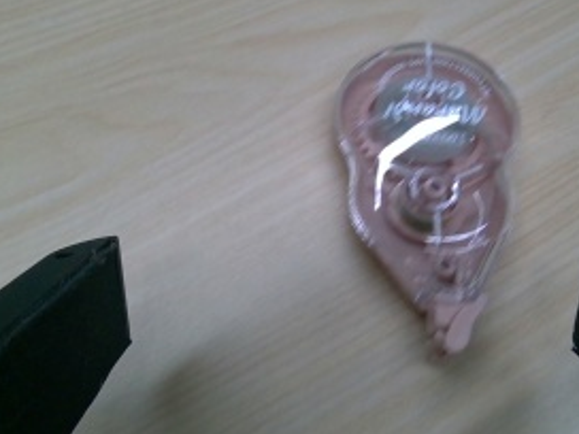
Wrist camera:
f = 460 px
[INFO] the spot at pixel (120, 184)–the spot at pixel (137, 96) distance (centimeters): 3
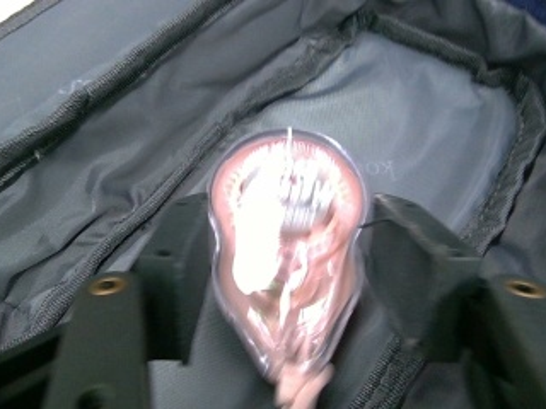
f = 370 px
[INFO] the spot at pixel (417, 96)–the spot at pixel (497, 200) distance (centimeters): 6
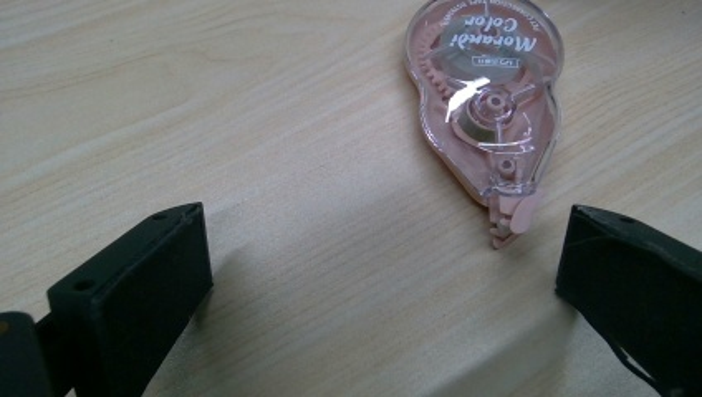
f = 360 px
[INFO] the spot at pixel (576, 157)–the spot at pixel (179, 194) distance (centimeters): 13
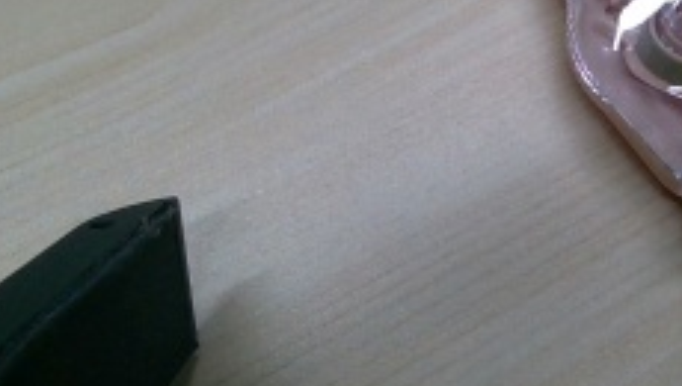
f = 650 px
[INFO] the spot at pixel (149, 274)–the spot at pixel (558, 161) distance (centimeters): 7
